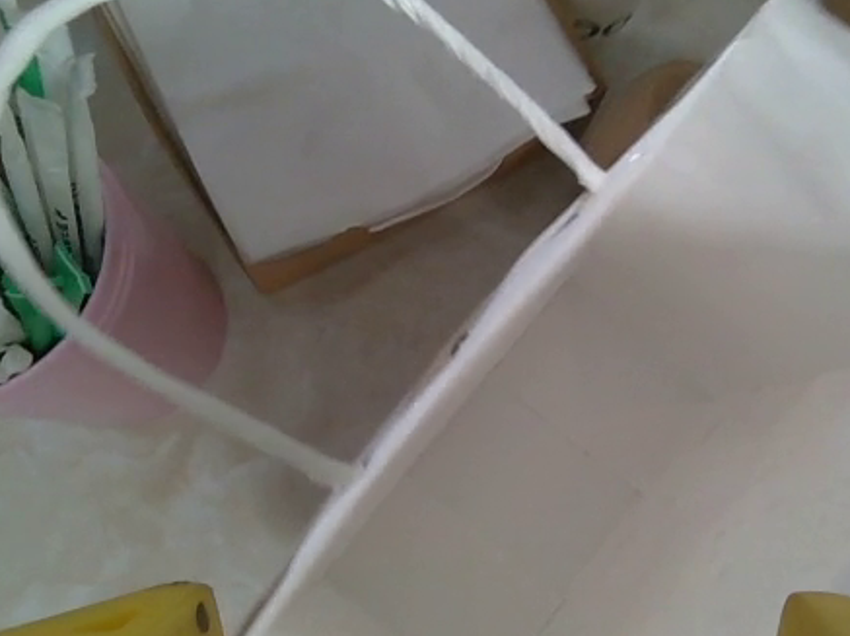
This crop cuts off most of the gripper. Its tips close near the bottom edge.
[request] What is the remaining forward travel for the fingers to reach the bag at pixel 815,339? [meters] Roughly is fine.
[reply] 0.20 m
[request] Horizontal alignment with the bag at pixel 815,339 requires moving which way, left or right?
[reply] right
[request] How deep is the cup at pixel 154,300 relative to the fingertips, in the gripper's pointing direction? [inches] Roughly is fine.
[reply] 8 in
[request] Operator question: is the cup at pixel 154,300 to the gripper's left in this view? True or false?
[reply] true
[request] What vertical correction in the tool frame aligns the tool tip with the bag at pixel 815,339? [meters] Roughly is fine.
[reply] down 0.06 m
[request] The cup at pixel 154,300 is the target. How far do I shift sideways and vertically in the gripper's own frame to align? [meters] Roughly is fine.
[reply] left 0.14 m / down 0.05 m
